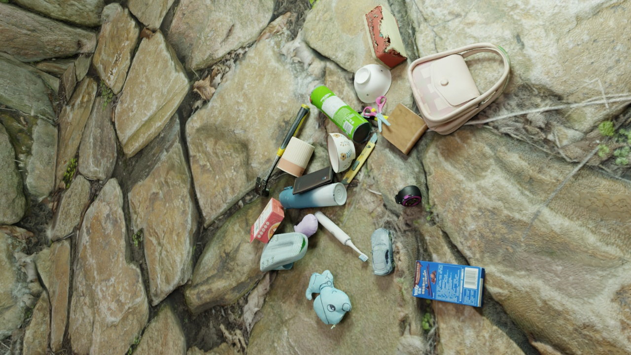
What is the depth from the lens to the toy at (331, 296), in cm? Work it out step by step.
Edge pixels: (310, 276), (342, 319)
Actual size across the line of sight ≈ 14.2 cm
Size in pixels = √((342 − 310)² + (319 − 276)²) = 54 px
Focal length ≈ 450 px
Depth = focal length × actual size / size in pixels = 450 × 14.2 / 54 = 118.3 cm
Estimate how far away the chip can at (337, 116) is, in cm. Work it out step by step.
Edge pixels: (311, 91), (367, 137)
Actual size across the line of sight ≈ 21.2 cm
Size in pixels = √((367 − 311)² + (137 − 91)²) = 72 px
Depth = focal length × actual size / size in pixels = 450 × 21.2 / 72 = 132.5 cm
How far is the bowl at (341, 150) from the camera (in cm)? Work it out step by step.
Edge pixels: (336, 132), (344, 171)
Actual size across the line of sight ≈ 11.0 cm
Size in pixels = √((344 − 336)² + (171 − 132)²) = 40 px
Depth = focal length × actual size / size in pixels = 450 × 11.0 / 40 = 123.8 cm
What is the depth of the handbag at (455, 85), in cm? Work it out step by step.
Edge pixels: (412, 94), (510, 65)
Actual size across the line of sight ≈ 24.7 cm
Size in pixels = √((510 − 412)² + (94 − 65)²) = 102 px
Depth = focal length × actual size / size in pixels = 450 × 24.7 / 102 = 109.0 cm
